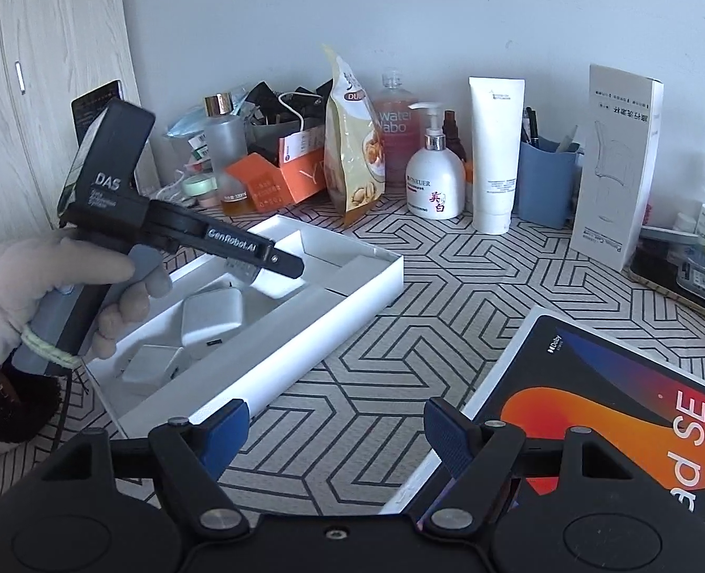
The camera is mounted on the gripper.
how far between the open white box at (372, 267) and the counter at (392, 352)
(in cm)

8.2 cm

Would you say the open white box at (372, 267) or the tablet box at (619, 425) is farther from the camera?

the open white box

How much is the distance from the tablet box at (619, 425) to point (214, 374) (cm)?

25.4 cm

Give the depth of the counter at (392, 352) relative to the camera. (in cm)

29.5 cm

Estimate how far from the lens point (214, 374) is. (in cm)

24.7 cm

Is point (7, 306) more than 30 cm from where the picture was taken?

nope

